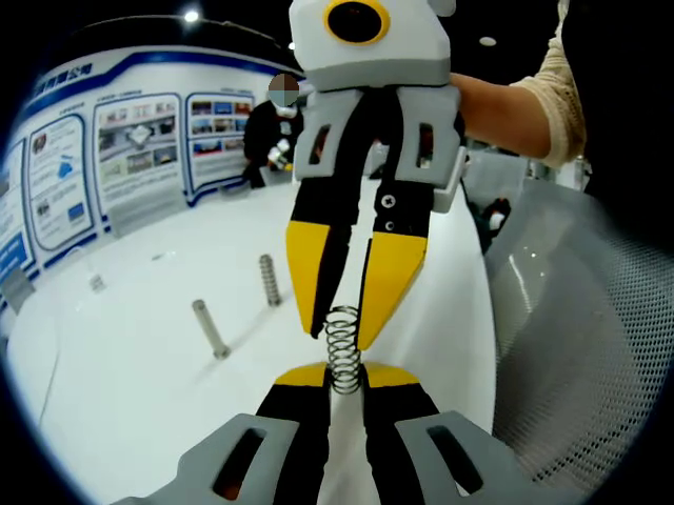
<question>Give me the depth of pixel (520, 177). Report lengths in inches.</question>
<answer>It's roughly 34.9 inches from the lens.</answer>
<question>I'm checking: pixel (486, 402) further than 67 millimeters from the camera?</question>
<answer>Yep</answer>
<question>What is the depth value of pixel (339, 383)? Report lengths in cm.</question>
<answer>The camera is 9.7 centimeters from pixel (339, 383).</answer>
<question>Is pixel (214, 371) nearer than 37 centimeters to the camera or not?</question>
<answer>Yep</answer>
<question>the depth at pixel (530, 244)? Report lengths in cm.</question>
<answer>Roughly 23.0 centimeters from the viewpoint.</answer>
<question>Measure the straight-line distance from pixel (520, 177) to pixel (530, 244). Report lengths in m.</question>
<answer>Just about 1.084 meters.</answer>
